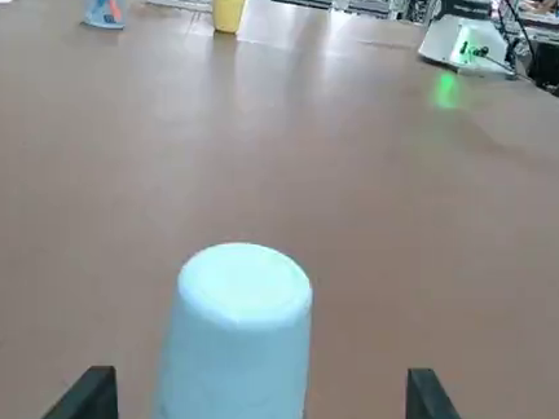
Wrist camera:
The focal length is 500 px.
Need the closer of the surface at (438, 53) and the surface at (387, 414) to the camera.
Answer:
The surface at (387, 414)
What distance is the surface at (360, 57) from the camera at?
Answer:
43.1 in
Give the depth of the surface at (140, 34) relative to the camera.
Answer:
38.0 in
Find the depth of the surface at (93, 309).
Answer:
11.8 in
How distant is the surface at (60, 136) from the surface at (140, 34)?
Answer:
20.8 in
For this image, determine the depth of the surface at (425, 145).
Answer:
25.8 in
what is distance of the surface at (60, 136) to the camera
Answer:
20.0 in
